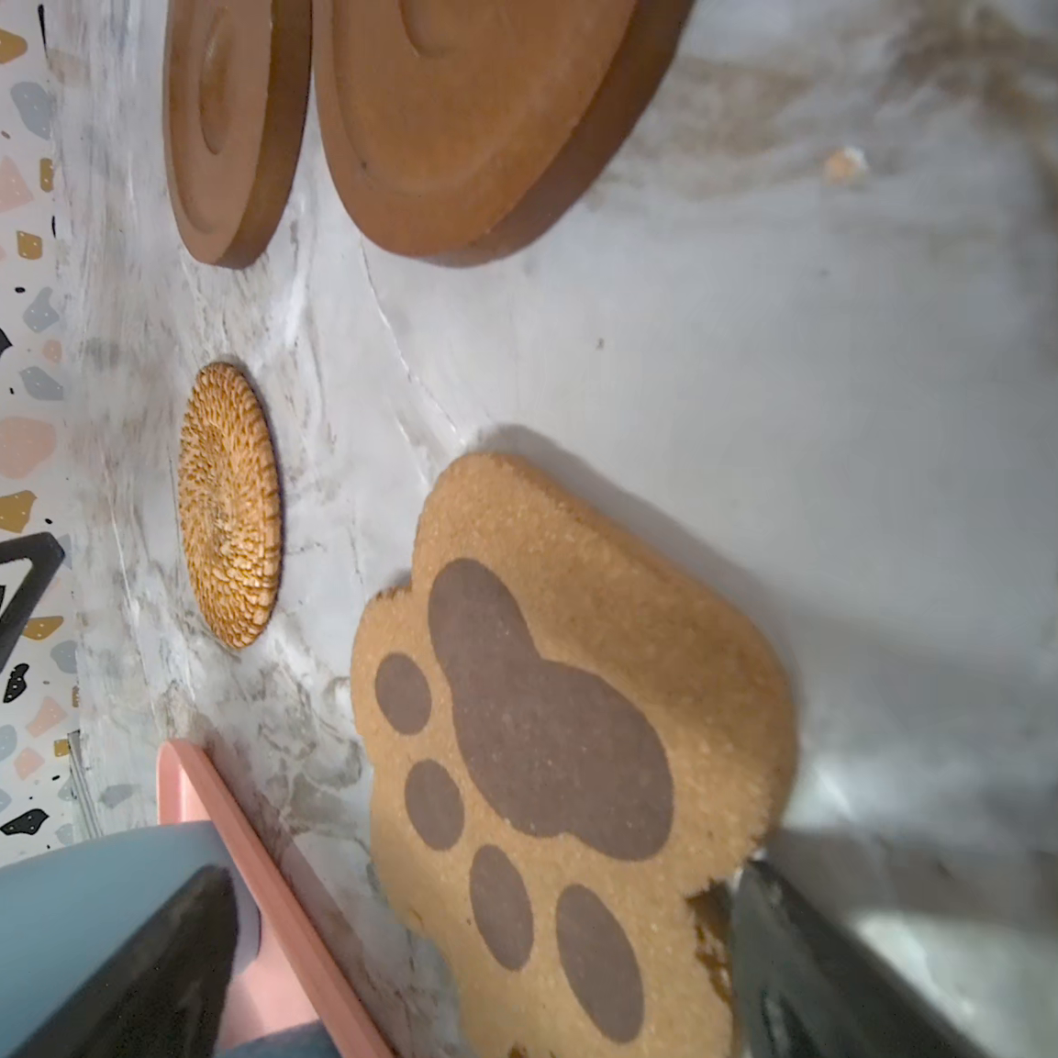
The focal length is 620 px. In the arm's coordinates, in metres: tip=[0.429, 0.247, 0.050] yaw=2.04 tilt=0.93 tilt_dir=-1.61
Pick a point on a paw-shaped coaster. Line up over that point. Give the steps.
Paw-shaped coaster: pixel (573, 700)
Going straight down, the gripper lands at: (598, 838)
Gap right in the picture ≈ -0.006 m
Gap up in the picture ≈ 0.022 m
Picture right, in the arm's axes = (cos(yaw), sin(yaw)) = (cos(2.04), sin(2.04)) = (-0.452, 0.892)
Picture up, in the arm's axes = (-sin(yaw), cos(yaw)) = (-0.892, -0.452)
Move = gap right * picture right + gap up * picture up = -0.006 * (-0.452, 0.892) + 0.022 * (-0.892, -0.452) = (-0.017, -0.015) m
Target = tip + move = (0.429, 0.247) + (-0.017, -0.015) = (0.412, 0.232) m
Distance to move = sqrt((-0.017)^2 + (-0.015)^2) = 0.023 m
Lined up already (within 0.02 m)? 0.023 >= 0.02, so no
